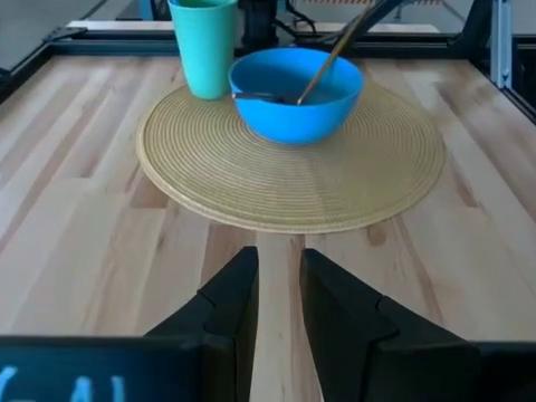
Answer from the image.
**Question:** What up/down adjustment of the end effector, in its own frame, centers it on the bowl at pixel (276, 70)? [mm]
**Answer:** up 60

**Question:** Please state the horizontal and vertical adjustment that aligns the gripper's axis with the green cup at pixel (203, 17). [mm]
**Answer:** left 70, up 120

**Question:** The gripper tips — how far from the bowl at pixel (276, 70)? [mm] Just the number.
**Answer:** 409

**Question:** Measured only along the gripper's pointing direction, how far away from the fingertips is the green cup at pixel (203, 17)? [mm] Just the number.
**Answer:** 381

